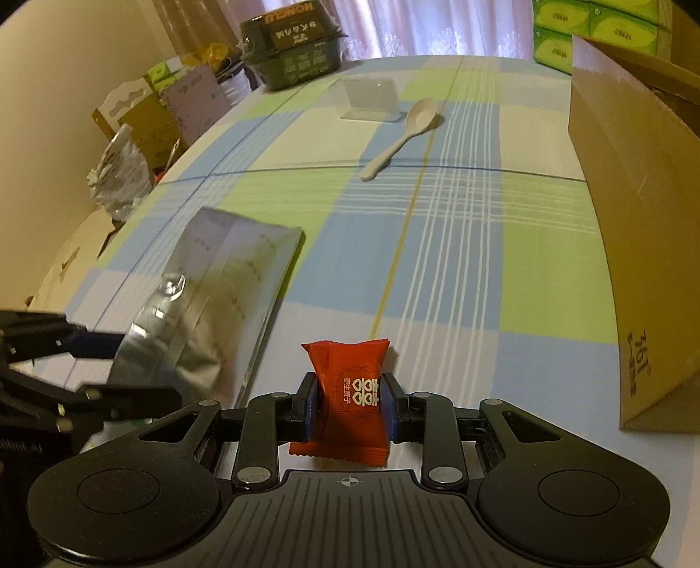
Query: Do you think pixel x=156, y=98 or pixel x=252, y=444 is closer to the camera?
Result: Pixel x=252, y=444 is nearer the lens.
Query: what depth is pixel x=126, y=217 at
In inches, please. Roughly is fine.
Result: Its depth is about 35in.
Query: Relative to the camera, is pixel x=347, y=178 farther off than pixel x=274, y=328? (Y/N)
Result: Y
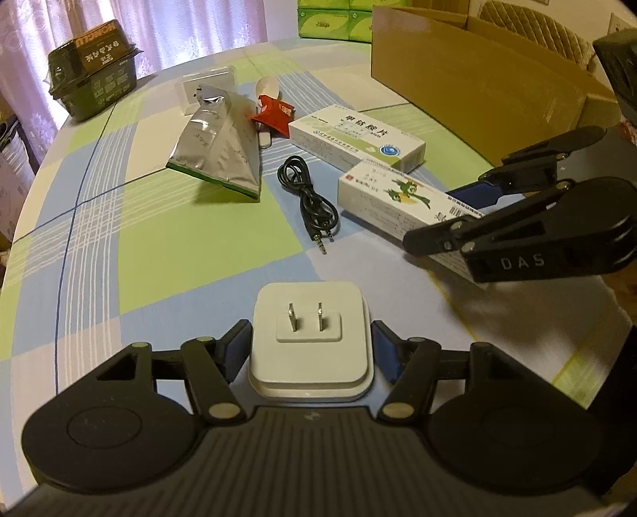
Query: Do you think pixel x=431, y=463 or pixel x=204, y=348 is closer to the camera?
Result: Pixel x=431, y=463 is nearer the lens.
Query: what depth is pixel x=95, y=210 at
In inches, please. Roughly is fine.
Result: Its depth is about 10in.
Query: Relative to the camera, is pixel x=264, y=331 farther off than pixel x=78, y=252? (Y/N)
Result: N
